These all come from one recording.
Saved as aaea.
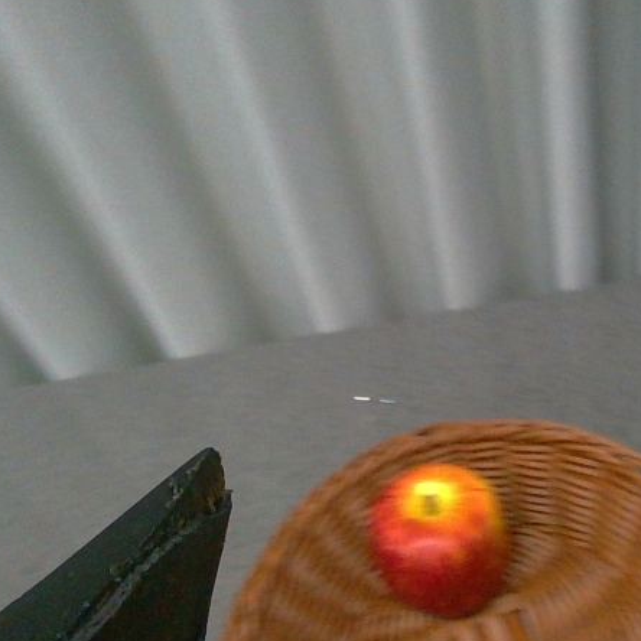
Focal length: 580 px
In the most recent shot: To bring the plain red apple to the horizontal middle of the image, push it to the left.
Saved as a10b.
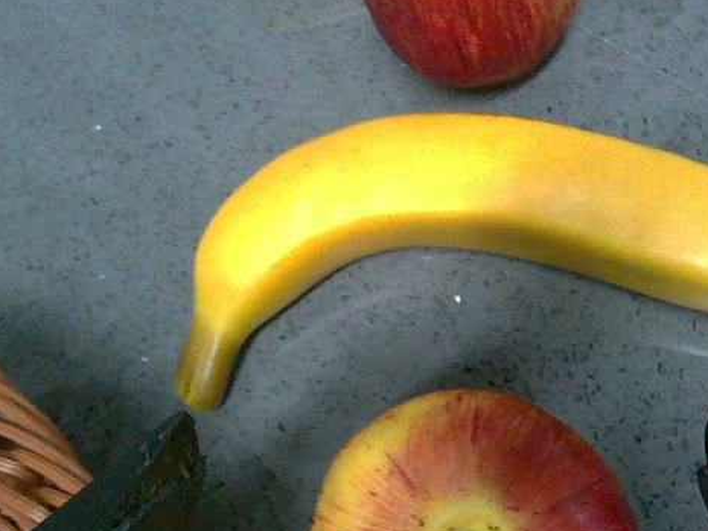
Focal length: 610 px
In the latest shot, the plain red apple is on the right.
